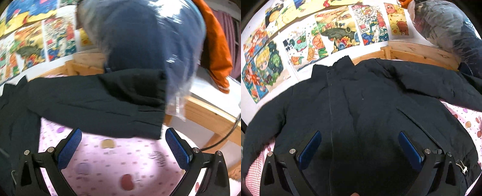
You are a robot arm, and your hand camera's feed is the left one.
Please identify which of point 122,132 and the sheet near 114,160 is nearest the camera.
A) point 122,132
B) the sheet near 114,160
B)

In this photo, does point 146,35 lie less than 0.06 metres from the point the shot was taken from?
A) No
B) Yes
A)

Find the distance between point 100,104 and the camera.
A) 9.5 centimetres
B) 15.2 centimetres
B)

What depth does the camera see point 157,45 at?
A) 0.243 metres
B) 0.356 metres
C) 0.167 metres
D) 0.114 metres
D)

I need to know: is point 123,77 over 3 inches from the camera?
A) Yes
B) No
A)

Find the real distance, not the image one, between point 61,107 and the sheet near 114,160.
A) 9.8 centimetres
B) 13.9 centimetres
B)

